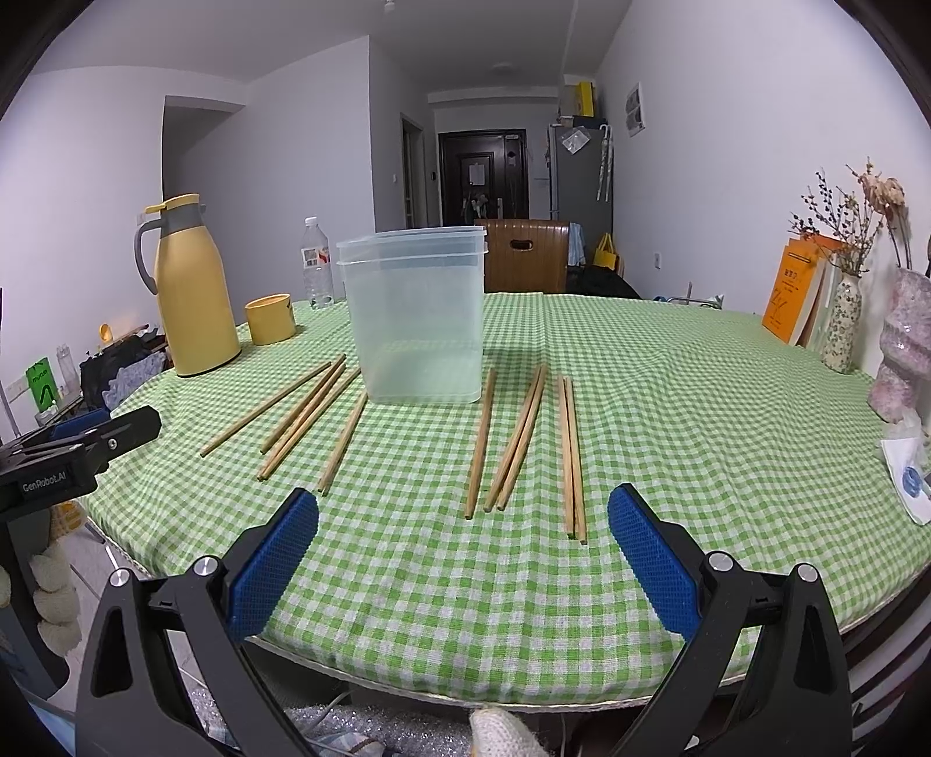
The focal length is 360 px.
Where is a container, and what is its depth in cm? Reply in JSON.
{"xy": [415, 287], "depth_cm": 32.7}
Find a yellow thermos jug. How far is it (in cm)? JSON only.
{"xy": [189, 285], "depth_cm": 43.9}
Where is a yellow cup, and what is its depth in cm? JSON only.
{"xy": [269, 316], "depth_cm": 58.6}
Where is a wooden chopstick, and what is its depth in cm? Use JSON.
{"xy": [247, 418], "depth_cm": 35.9}
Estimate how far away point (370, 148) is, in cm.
237.6
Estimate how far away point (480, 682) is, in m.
0.133
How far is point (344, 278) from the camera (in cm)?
32.5
